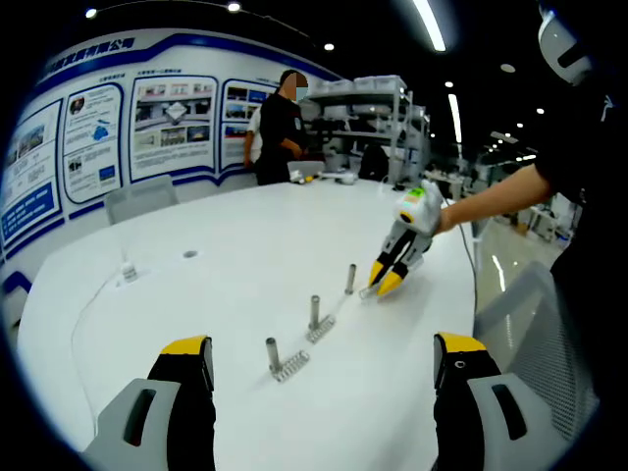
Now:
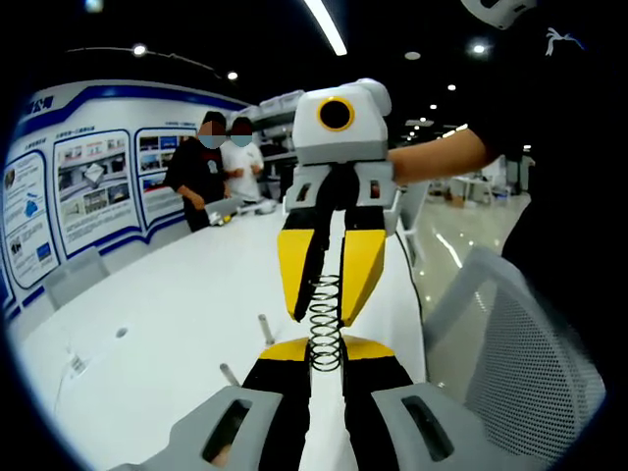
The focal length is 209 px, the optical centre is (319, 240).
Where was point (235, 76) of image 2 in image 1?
[332, 47]
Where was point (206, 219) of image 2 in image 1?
[287, 175]
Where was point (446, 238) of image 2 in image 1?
[500, 262]
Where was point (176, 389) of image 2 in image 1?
[246, 313]
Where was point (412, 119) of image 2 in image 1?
[498, 131]
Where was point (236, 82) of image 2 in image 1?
[332, 54]
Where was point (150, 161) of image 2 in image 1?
[236, 110]
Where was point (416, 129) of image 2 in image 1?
[499, 142]
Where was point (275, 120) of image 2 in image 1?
[366, 98]
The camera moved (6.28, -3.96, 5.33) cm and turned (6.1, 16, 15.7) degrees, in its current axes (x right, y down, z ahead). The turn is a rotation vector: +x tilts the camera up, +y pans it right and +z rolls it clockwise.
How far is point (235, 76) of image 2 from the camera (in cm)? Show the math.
In image 1: (332, 47)
Lens distortion: too large to triangulate
Estimated depth ~ 202.1 cm
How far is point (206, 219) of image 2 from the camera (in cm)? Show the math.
In image 1: (287, 175)
Lens distortion: too large to triangulate
Estimated depth ~ 136.2 cm
